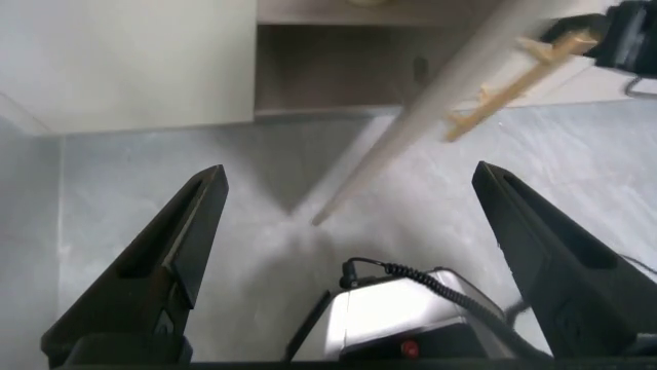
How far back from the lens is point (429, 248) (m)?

That's 0.877 m.

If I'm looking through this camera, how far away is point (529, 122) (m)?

The depth is 1.113 m.

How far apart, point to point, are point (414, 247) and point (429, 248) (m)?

Just about 0.044 m.

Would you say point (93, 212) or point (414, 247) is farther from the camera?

Point (414, 247) is farther.

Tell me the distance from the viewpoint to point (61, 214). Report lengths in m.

0.709 m from the camera.

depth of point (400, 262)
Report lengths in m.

0.850 m, roughly.

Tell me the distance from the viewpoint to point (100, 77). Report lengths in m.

That's 0.523 m.

